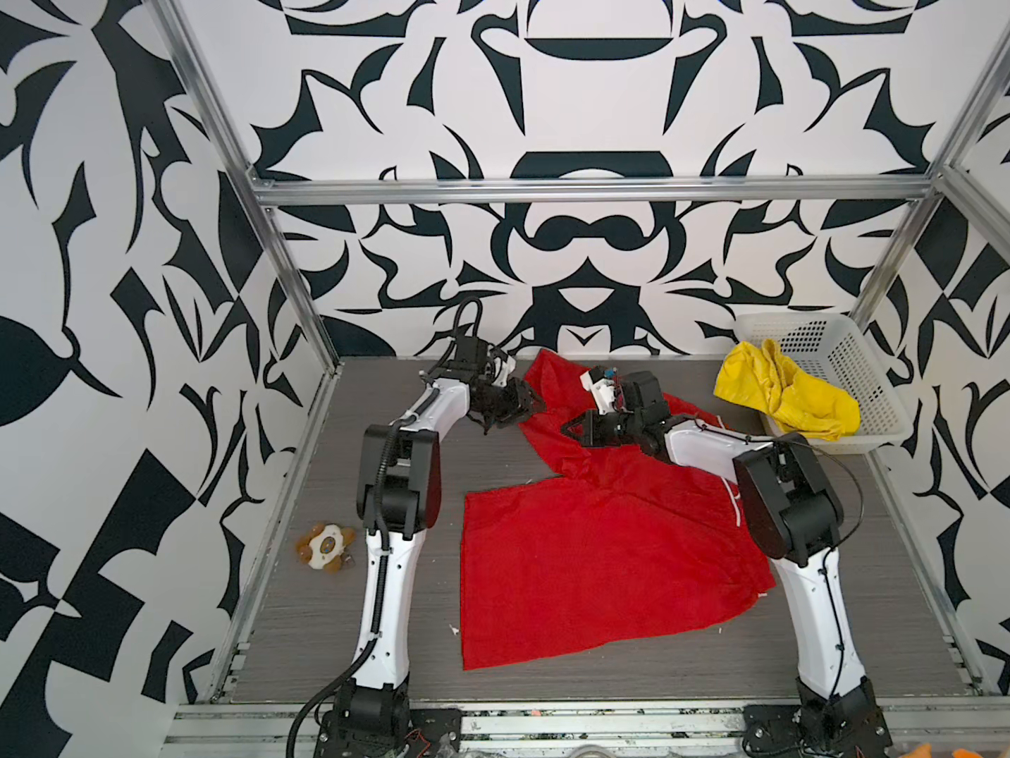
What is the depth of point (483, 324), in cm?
121.9
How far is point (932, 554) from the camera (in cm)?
97.5
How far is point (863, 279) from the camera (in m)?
1.131
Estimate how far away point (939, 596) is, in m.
0.944
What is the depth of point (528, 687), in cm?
80.6
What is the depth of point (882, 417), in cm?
105.5
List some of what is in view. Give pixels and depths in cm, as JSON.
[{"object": "aluminium frame crossbar", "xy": [930, 185], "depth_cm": 94.4}, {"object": "yellow shorts", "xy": [756, 374], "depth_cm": 104.0}, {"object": "brown white paw toy", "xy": [327, 546], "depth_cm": 91.1}]
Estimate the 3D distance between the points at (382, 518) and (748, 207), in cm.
85.3
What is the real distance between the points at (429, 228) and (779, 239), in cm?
68.9
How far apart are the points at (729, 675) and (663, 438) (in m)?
0.378
